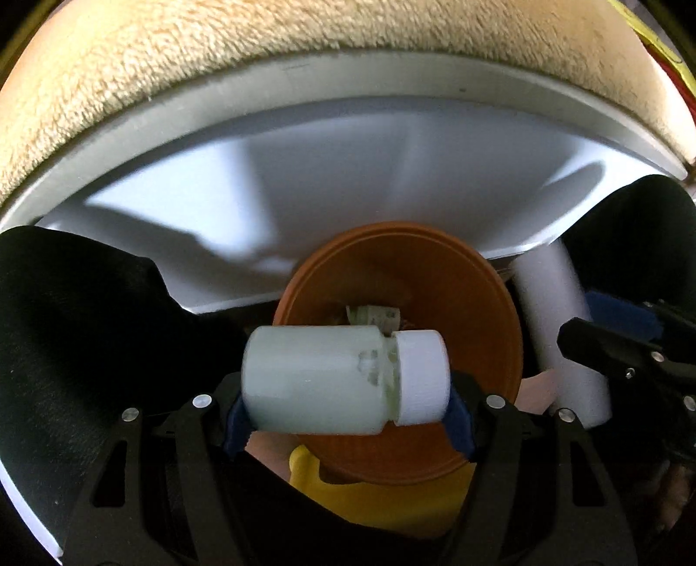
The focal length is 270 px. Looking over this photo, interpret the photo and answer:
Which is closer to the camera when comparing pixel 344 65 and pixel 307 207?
pixel 344 65

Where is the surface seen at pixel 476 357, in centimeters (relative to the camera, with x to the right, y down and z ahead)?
(15.1, 8.9, 28.8)

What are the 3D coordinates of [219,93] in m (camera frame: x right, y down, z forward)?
(-0.040, -0.058, 0.060)

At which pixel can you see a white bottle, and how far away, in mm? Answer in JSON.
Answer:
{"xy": [322, 379], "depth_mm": 78}

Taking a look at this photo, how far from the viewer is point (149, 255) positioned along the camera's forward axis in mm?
186

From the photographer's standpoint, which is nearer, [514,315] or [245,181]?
[245,181]

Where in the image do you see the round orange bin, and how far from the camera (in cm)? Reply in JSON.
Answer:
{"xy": [487, 296], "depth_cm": 25.0}

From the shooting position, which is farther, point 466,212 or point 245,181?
point 466,212

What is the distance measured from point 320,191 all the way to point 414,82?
0.347ft

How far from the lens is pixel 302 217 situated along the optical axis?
19.8 cm

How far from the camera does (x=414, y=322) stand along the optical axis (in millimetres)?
430

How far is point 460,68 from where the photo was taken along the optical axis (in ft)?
0.215

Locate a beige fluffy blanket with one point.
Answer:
(261, 52)

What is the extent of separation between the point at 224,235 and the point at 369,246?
0.439 feet

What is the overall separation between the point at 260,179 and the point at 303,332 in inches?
3.94

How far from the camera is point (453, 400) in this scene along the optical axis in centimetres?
8.0

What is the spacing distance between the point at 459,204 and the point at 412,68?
0.575ft

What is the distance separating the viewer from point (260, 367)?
0.079m

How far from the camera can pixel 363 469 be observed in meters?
0.189

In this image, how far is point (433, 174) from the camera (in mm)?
171
